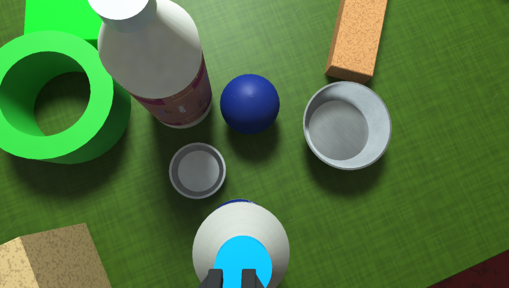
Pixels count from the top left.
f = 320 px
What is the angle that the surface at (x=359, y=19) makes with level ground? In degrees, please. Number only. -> 0
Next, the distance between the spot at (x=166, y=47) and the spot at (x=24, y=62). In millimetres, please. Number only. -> 182
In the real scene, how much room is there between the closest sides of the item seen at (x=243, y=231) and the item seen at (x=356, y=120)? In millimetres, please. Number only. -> 68
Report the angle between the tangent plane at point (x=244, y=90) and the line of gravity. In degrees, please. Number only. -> 74
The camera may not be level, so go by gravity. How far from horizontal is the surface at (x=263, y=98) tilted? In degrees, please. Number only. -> 23
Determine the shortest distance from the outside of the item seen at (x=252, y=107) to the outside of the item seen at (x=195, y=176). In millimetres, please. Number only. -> 26
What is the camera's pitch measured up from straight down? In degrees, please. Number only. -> 9
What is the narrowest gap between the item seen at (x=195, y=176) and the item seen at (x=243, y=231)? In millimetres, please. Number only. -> 13
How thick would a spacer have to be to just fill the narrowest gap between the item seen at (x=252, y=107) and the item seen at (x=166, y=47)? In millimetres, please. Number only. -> 11
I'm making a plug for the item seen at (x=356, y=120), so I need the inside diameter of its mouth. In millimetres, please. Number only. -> 82
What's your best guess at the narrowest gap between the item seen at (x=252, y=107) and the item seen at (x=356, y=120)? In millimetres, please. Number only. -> 23
